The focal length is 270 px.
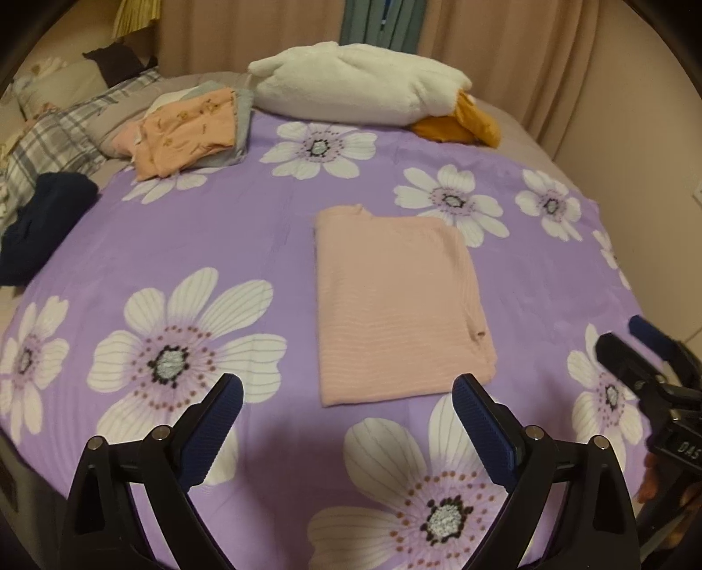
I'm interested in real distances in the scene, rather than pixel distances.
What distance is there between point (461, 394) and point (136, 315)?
0.322 meters

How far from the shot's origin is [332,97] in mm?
454

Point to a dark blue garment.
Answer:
[39,219]

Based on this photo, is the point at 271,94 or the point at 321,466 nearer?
the point at 321,466

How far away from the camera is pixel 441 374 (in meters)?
0.223

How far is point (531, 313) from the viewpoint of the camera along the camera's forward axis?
11.85 inches

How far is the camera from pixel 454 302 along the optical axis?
266 millimetres

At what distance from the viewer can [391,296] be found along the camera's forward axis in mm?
264

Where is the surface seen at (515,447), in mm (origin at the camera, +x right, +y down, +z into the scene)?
(51, 45, 62)

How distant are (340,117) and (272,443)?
0.608 metres

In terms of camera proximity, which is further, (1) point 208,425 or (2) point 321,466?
(2) point 321,466

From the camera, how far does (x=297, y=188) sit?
0.413m

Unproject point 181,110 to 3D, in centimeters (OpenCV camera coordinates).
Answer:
(-36.3, -41.4, 39.0)

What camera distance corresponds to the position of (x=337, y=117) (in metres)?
0.501

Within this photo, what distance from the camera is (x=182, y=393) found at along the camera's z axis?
19.9 cm

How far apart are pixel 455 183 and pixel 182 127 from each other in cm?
57.7

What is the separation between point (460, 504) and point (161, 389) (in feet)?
0.929

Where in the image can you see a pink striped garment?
[395,302]

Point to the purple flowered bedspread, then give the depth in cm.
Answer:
[197,236], 33.0 cm

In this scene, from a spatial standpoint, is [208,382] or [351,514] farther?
[208,382]
